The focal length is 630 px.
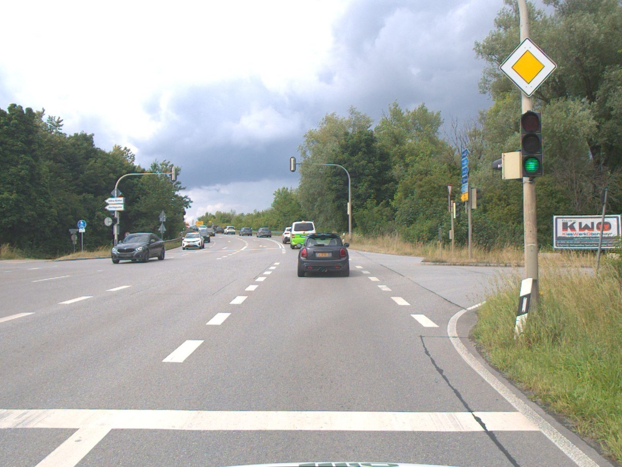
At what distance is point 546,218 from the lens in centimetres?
3749

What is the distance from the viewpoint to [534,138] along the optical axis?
125 ft

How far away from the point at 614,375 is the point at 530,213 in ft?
112

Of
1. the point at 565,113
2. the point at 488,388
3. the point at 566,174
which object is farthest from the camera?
the point at 565,113

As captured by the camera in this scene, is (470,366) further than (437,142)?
No

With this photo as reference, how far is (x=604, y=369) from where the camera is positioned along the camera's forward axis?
6.17 m

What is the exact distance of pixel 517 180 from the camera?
125 feet

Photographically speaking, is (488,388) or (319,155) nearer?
(488,388)

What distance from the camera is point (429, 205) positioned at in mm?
47127

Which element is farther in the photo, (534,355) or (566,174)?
(566,174)

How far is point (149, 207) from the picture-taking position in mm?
74604

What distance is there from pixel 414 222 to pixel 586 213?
11.6 m

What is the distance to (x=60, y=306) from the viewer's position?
42.7 feet

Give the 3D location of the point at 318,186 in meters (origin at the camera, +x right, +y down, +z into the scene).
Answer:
(0.88, -4.91, 68.22)

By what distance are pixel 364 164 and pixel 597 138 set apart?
873 inches

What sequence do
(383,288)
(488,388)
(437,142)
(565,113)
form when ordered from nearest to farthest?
(488,388)
(383,288)
(565,113)
(437,142)

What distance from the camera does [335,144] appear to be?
64.3 meters

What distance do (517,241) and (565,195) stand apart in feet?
14.0

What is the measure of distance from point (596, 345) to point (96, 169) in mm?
71779

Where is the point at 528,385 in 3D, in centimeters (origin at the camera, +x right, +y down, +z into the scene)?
(219, 146, 631)

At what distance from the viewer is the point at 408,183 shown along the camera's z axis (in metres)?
53.1

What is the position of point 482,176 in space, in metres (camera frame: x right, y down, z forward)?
(11.48, -3.60, 41.86)

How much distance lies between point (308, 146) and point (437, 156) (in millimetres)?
14765
